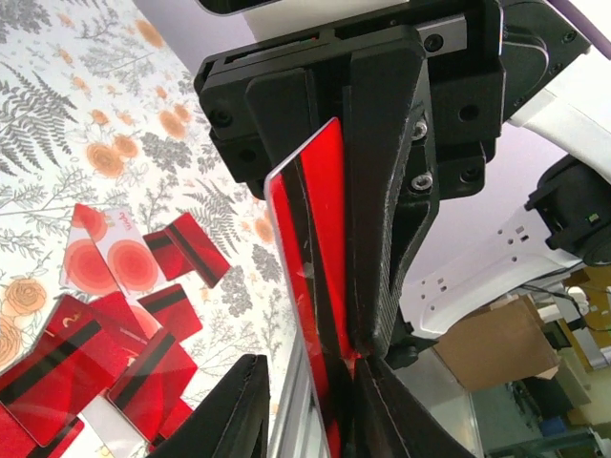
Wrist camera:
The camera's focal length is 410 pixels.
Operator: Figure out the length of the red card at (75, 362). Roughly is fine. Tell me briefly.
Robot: close to 8 centimeters
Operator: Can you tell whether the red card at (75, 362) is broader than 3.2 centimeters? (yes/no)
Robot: yes
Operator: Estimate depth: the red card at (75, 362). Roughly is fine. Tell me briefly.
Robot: I'd estimate 31 centimeters.
